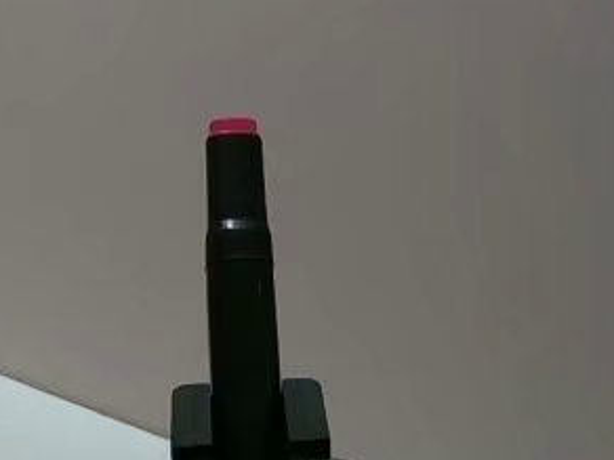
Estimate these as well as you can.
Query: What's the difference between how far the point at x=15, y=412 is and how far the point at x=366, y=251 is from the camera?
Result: 4.7 in
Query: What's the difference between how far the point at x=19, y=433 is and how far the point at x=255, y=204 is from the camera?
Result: 16.5 in
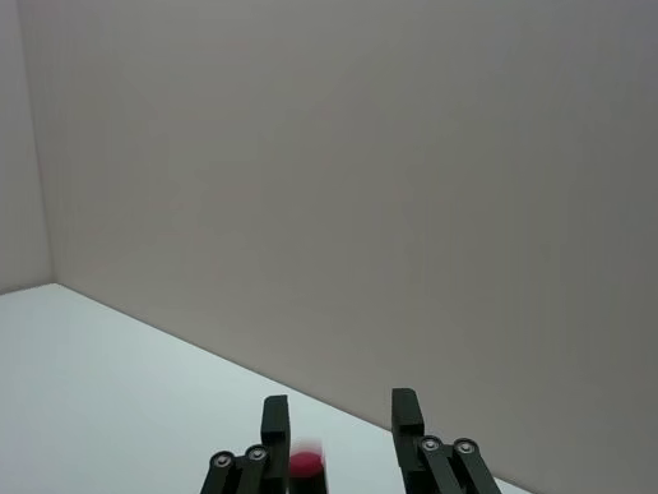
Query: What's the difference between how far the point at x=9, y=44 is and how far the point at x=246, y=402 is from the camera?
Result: 9.8 in
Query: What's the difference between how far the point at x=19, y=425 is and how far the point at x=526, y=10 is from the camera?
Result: 5.4 in
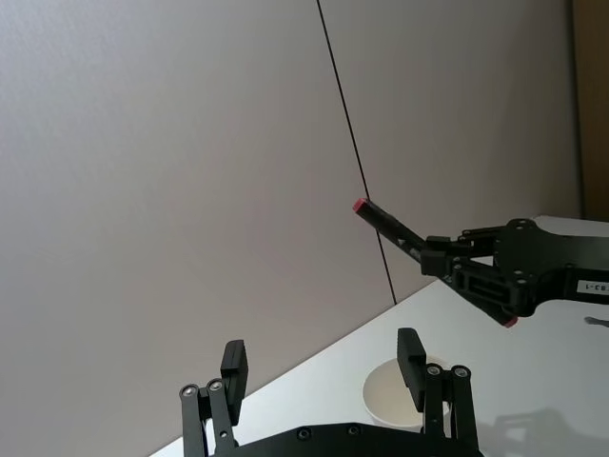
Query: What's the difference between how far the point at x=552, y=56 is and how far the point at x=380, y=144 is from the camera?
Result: 6.4 in
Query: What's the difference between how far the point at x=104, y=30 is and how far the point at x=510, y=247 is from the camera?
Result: 7.1 in
